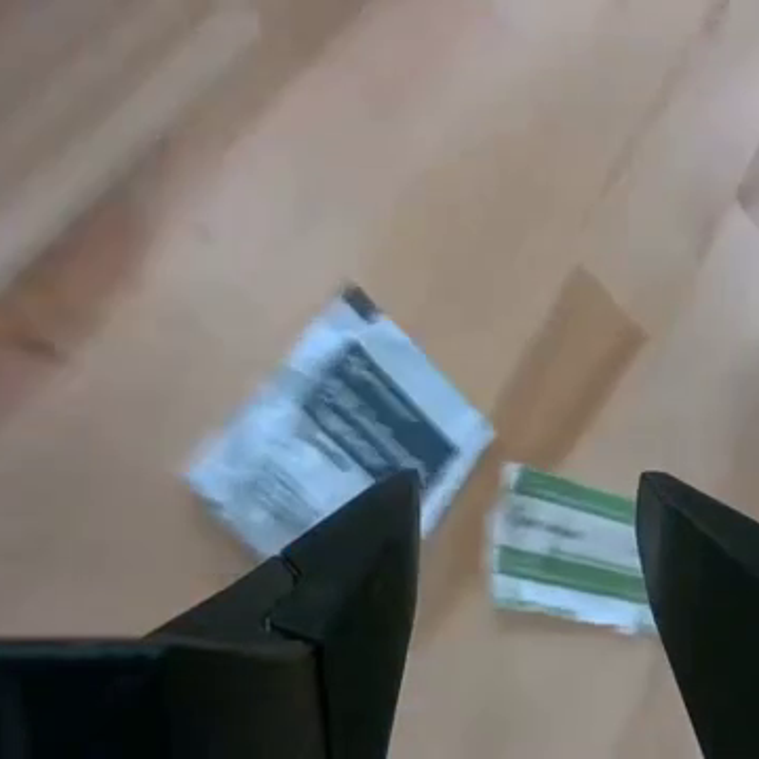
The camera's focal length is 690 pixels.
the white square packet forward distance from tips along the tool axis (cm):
3.6
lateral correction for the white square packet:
left
